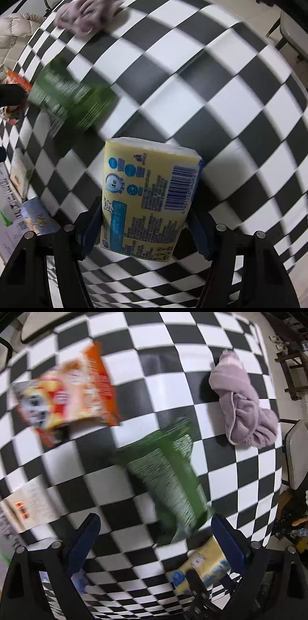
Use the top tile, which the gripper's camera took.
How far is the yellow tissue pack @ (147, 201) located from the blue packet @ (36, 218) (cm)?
20.0

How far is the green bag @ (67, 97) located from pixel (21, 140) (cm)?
17.7

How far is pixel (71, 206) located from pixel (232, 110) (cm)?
21.7

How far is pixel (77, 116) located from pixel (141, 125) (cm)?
5.8

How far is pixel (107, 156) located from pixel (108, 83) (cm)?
9.0

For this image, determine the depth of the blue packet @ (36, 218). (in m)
0.154

